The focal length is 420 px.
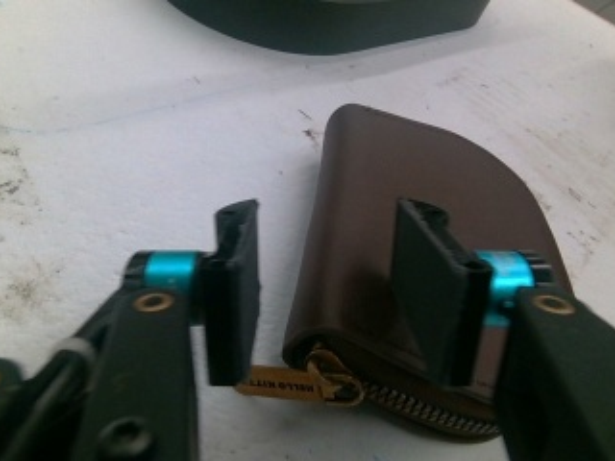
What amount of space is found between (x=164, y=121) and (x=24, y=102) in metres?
0.050

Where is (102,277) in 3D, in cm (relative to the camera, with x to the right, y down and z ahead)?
(-5.8, 1.3, 11.4)

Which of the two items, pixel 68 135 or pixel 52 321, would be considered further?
pixel 68 135

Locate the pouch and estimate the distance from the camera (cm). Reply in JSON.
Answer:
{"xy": [421, 181], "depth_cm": 16.4}

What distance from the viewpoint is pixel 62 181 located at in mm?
130

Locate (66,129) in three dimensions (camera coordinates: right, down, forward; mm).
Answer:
(-86, -36, 144)

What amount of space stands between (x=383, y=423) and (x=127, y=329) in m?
0.082

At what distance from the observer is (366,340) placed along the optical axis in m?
0.092

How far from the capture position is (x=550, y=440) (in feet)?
0.184

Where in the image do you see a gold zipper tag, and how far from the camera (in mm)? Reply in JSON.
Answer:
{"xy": [291, 385], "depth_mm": 106}

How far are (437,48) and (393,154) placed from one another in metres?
0.168

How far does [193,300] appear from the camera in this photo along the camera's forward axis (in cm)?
7.6

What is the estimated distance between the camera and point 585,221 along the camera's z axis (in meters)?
0.208

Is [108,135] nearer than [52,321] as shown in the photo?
No

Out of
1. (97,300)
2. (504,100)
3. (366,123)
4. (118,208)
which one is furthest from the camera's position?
(504,100)

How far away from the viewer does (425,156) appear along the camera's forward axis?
0.584ft

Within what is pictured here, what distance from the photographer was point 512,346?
7.0 centimetres

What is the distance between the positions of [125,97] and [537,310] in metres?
0.161

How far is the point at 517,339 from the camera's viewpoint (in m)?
0.068
